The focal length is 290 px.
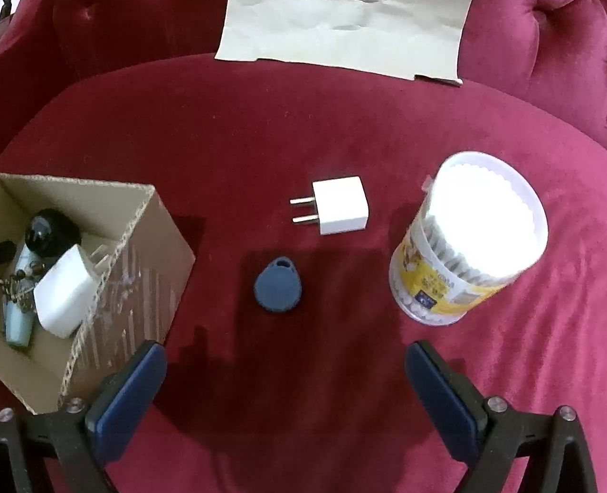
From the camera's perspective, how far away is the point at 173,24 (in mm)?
317

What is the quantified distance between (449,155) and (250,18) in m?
0.294

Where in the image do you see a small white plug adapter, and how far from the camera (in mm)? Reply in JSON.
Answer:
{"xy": [338, 205], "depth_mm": 168}

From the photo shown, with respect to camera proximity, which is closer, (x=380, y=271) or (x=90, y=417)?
(x=90, y=417)

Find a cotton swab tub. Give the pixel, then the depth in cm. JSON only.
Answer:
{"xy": [474, 237], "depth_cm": 10.0}

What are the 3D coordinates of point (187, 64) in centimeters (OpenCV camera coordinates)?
(-15.2, -24.9, 31.8)

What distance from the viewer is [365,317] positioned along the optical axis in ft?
0.526

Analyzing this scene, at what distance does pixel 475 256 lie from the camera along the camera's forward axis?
0.097 m

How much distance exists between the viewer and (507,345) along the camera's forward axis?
0.147 meters

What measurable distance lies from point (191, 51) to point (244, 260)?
0.381 metres

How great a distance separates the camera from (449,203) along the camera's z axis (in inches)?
4.16

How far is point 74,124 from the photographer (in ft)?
0.900

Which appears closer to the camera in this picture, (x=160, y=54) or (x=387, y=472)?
(x=387, y=472)

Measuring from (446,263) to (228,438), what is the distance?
0.137 m

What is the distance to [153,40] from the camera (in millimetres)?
336

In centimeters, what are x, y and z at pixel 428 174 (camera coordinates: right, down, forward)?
(9.7, -5.6, 20.8)

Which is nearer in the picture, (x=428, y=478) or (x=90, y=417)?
(x=90, y=417)

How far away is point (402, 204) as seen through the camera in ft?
0.641

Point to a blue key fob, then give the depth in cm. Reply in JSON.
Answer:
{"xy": [278, 283], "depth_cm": 16.6}

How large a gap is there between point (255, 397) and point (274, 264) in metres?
0.077
